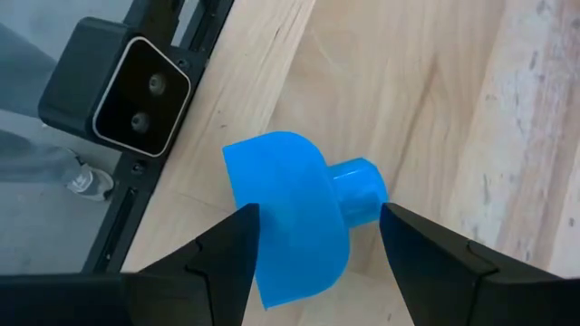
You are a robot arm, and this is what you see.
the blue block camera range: 4.2 inches
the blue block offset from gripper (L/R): 0.4 inches to the left
